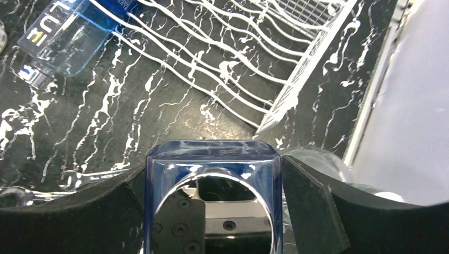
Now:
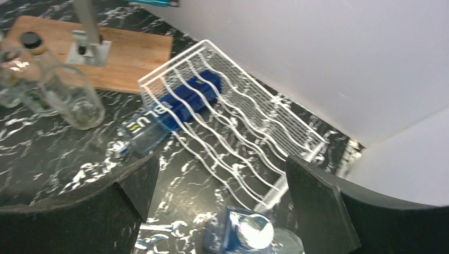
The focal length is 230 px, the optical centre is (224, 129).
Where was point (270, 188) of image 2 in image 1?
[281, 85]
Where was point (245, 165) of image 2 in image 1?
[238, 62]
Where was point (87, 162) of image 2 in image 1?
[7, 107]
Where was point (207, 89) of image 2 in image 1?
out of view
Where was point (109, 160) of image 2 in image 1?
[37, 98]
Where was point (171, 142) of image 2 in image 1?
[119, 51]
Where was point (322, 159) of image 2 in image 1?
[356, 25]
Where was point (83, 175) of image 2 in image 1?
[10, 127]
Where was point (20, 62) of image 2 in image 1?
out of view
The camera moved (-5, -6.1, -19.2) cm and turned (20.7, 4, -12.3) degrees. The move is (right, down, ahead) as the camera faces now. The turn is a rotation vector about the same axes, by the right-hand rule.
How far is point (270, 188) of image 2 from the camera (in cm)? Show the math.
Same point in image 1: (281, 85)
Lens distortion: small
Without the rotation = (281, 85) rotated by (-20.7, -4, 12.3) degrees = (263, 180)
Disparity in y = 180 - 188 = -8 px, too small to triangulate
Depth by eye ≈ 58.3 cm
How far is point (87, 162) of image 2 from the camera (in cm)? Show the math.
Same point in image 1: (7, 107)
Lens distortion: small
Without the rotation = (7, 107) rotated by (-20.7, -4, 12.3) degrees = (-22, 141)
Disparity in x = -22 - 87 = -109 px
Pixels from centre = -22 - 224 = -246 px
Depth = (focal length × move right - pixels from centre × move ahead) / disparity = (230 × (-5) - (-246) × (-19.2)) / (-109) = (-1150 - 4723.2) / (-109) = -5873.2 / (-109) = 53.9 cm
